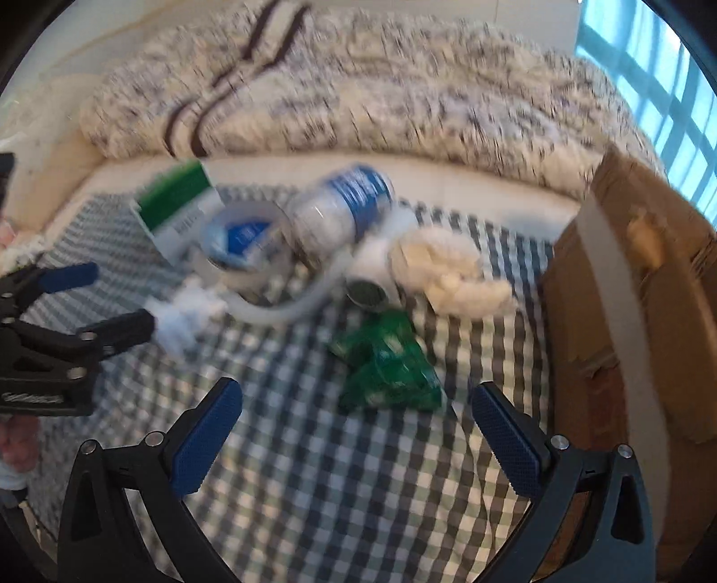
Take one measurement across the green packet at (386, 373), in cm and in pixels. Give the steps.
True size ≈ 5.9 cm
Endpoints: (377, 320), (392, 407)
Size in pixels = sqrt((392 - 377)^2 + (407 - 320)^2) = 88 px
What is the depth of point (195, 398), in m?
0.170
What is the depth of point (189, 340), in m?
0.184
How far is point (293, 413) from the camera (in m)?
0.169
